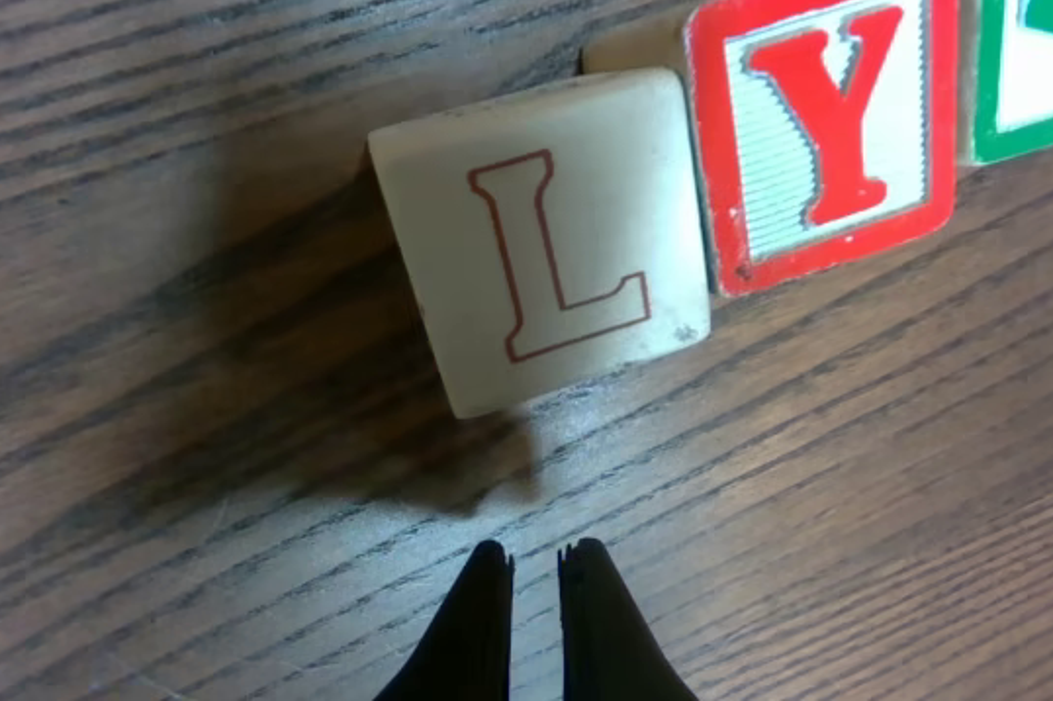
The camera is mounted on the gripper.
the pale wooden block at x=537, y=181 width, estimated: 3 centimetres.
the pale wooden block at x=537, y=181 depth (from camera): 6 centimetres.
